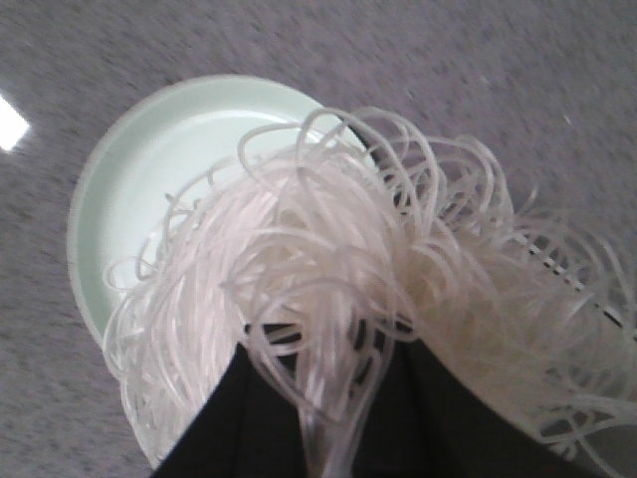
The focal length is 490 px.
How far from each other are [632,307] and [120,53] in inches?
13.11

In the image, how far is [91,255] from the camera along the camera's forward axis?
278mm

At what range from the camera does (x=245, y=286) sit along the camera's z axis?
20.5 centimetres

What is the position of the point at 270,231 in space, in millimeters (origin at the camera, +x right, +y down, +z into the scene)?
(-18, 2, 189)

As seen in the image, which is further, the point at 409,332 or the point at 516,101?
the point at 516,101

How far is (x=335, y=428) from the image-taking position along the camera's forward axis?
10.1 centimetres

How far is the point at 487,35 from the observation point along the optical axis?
300 millimetres

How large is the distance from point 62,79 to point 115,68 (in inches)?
1.43

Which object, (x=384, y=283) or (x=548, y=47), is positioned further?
(x=548, y=47)

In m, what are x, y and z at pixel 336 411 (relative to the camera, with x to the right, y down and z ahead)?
(0.005, 0.039, 0.105)

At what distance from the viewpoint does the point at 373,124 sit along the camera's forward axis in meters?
0.296

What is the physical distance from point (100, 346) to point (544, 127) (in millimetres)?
285

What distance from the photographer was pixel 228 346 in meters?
0.190

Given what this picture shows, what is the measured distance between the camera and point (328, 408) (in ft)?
0.347

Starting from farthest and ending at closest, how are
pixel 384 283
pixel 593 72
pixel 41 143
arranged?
pixel 41 143 > pixel 593 72 > pixel 384 283

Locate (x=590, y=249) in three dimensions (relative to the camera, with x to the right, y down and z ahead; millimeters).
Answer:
(151, 12, 271)

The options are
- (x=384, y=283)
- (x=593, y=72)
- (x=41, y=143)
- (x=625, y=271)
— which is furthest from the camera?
(x=41, y=143)

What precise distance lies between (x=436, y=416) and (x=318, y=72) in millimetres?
254

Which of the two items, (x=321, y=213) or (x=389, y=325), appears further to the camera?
(x=321, y=213)

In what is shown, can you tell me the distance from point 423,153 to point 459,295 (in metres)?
0.120

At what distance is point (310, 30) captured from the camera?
31.0 cm

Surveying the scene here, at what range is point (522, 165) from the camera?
0.936 feet

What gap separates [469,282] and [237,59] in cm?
20.1
